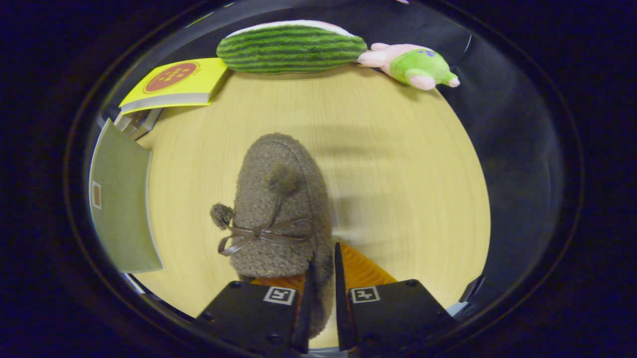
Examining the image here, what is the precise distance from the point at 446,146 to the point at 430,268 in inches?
9.10

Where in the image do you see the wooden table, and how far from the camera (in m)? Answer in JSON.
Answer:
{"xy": [408, 164], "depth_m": 0.202}

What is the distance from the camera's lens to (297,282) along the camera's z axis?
0.255 ft

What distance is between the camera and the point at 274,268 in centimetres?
8.3

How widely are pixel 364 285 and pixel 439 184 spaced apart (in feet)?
0.668

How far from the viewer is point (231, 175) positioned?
17.9 cm

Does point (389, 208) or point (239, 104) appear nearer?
point (389, 208)

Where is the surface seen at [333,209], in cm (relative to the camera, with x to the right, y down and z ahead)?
(1.2, 3.6, 17.6)

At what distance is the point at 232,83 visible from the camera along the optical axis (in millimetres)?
242

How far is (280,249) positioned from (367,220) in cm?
11.2

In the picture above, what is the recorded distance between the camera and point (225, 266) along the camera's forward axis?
0.454ft

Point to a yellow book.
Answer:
(174, 81)

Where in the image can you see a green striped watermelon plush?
(291, 47)

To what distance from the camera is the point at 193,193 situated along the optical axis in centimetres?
16.4

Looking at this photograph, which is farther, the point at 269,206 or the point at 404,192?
the point at 404,192

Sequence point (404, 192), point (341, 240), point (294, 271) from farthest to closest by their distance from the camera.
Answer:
1. point (404, 192)
2. point (341, 240)
3. point (294, 271)

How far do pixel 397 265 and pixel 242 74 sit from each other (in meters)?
0.502

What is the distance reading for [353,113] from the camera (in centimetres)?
22.5

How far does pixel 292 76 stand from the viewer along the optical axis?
0.828 feet

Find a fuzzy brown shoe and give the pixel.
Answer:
(278, 209)

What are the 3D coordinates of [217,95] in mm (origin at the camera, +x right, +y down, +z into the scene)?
(-220, -205, 228)

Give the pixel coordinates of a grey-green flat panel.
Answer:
[119, 204]
